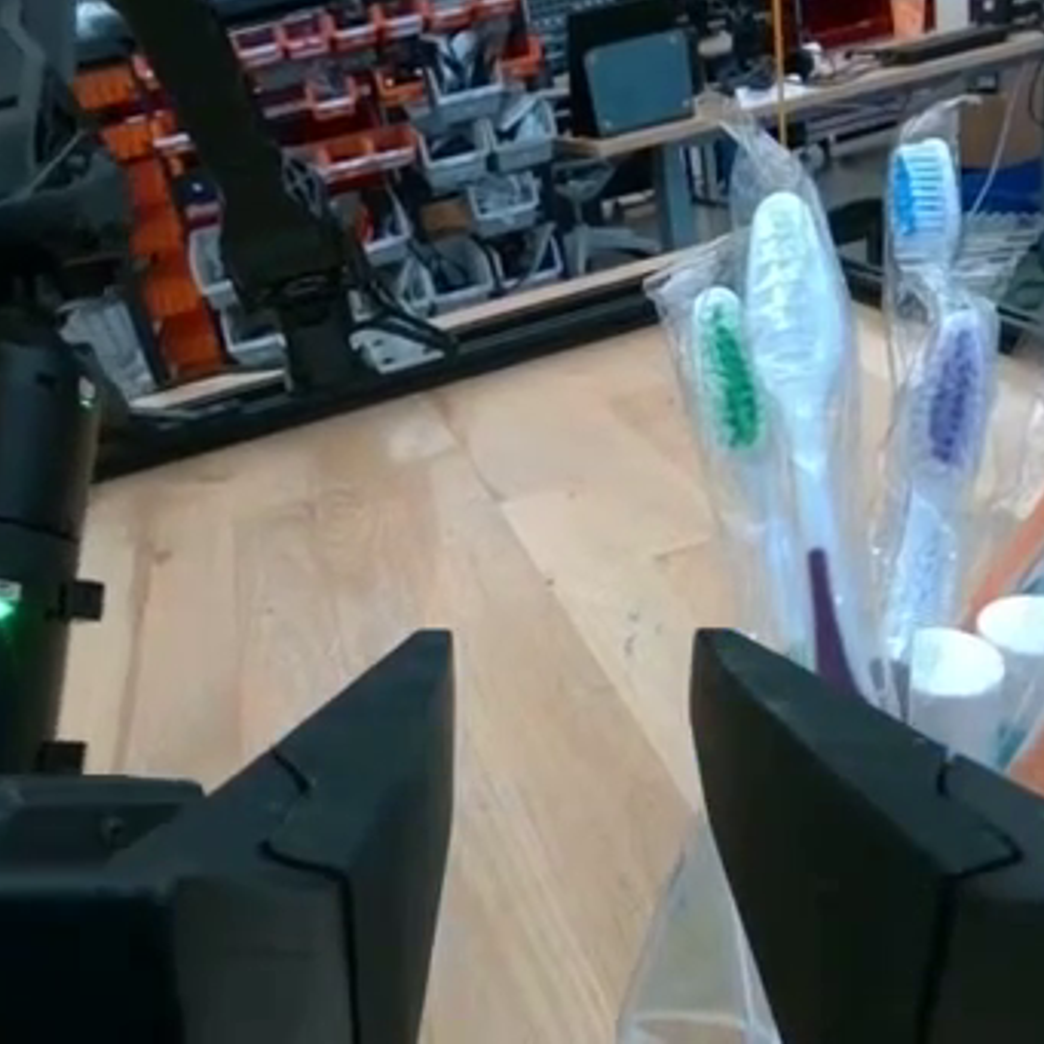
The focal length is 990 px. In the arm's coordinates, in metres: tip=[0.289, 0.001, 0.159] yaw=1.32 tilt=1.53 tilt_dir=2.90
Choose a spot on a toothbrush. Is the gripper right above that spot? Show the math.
Toothbrush: at (800, 304)
Going straight down, the gripper lands: below the image
Error right in the image ≈ 0.045 m
Error up in the image ≈ 0.058 m
Image right, in the arm's axes = (cos(yaw), sin(yaw)) = (cos(1.32), sin(1.32)) = (0.248, 0.969)
Image up, in the arm's axes = (-sin(yaw), cos(yaw)) = (-0.969, 0.248)
Move = error right × image right + error up × image up = 0.045 × (0.248, 0.969) + 0.058 × (-0.969, 0.248) = (-0.045, 0.058) m
Goal = tip + move = (0.289, 0.001) + (-0.045, 0.058) = (0.244, 0.059) m
Distance to move = √((-0.045)² + 0.058²) = 0.073 m
Lined up (within 0.02 m)? 0.073 ≥ 0.02, so no
